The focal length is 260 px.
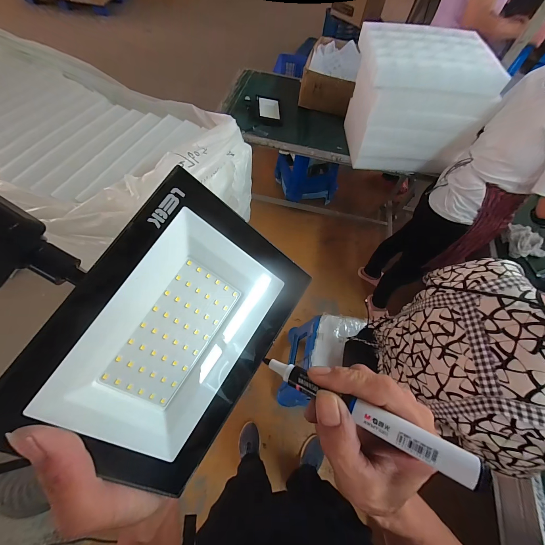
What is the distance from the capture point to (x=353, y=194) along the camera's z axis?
1.956m

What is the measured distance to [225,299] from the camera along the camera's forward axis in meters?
0.196

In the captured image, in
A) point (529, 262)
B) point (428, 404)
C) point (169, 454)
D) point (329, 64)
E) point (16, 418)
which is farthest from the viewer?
point (329, 64)

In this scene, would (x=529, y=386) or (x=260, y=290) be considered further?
(x=529, y=386)

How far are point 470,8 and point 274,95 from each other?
1010mm

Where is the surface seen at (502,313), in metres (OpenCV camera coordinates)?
(0.422, 0.075, 0.468)

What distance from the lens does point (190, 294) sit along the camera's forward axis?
18.5 cm

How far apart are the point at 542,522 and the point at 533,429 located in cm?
44.9

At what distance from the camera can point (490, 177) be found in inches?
32.38

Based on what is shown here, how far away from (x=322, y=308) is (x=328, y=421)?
4.624 feet

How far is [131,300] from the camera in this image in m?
0.163

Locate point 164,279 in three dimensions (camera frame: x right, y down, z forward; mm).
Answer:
(-74, 5, 174)

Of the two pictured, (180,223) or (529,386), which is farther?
(529,386)

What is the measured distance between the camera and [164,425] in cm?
17.7

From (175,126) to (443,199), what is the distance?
0.965 metres

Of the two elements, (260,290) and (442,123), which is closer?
(260,290)

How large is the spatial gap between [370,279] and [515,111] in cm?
105.1

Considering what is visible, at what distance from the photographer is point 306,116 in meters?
1.304

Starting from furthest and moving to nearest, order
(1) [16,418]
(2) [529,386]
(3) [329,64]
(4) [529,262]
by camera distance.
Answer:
(3) [329,64] > (4) [529,262] > (2) [529,386] > (1) [16,418]

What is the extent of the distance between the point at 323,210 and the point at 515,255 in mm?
1151

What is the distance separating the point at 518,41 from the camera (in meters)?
1.071

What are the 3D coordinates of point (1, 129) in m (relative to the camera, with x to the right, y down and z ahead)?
(-0.878, -0.462, 0.829)

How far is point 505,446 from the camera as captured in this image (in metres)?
0.455
